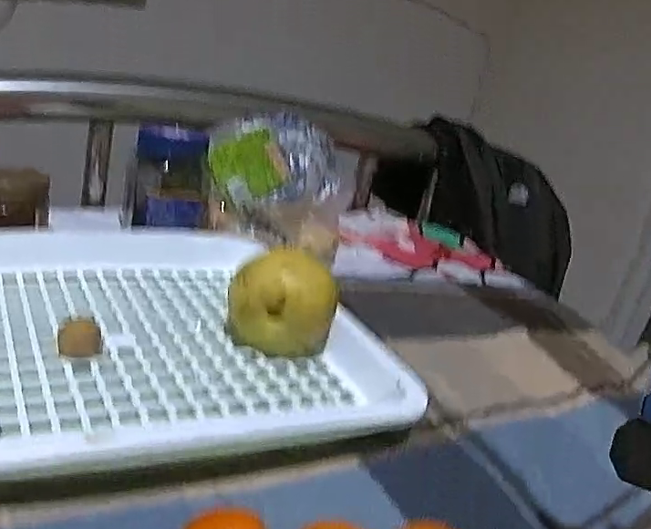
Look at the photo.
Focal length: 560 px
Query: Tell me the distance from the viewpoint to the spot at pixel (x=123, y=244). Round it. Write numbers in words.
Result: forty-three centimetres
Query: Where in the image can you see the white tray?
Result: (x=131, y=438)
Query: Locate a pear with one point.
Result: (x=284, y=315)
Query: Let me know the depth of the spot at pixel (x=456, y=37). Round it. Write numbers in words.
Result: two hundred fifteen centimetres
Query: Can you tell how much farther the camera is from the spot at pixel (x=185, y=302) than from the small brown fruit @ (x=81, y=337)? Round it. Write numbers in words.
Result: eleven centimetres
